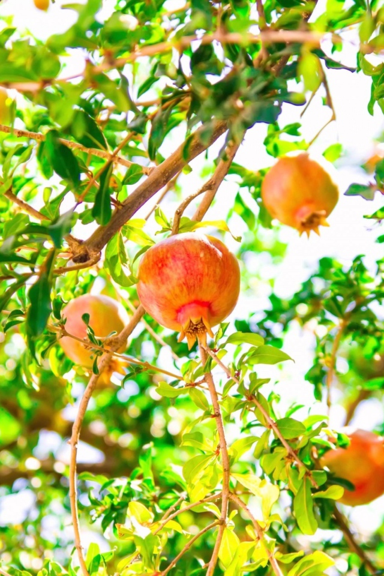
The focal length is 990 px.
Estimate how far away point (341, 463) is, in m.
1.099
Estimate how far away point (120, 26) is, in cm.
69.7
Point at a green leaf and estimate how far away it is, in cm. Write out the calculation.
Position in the image: (41, 298)
Endpoints: (32, 336), (51, 250)
Size in pixels = √((51 − 32)² + (336 − 250)²) = 88 px
Real size ≈ 6.6 cm
Distance = focal length × real size ÷ size in pixels = 990 × 6.6 ÷ 88 = 74.2 cm
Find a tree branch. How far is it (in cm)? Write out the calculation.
Position in the image: (152, 185)
Endpoints: (84, 250), (222, 120)
Size in pixels = √((222 − 84)² + (250 − 120)²) = 190 px
Real size ≈ 16.3 cm
Distance = focal length × real size ÷ size in pixels = 990 × 16.3 ÷ 190 = 84.9 cm
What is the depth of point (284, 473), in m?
0.957
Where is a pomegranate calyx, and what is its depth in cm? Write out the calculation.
Position in the image: (195, 323)
Endpoints: (189, 349), (195, 302)
Size in pixels = √((195 − 189)² + (349 − 302)²) = 47 px
Real size ≈ 4.2 cm
Distance = focal length × real size ÷ size in pixels = 990 × 4.2 ÷ 47 = 88.5 cm
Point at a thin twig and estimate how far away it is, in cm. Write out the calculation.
Position in the image: (267, 418)
Endpoints: (207, 346), (317, 486)
Size in pixels = √((317 − 207)² + (486 − 346)²) = 178 px
Real size ≈ 16.2 cm
Distance = focal length × real size ÷ size in pixels = 990 × 16.2 ÷ 178 = 90.1 cm
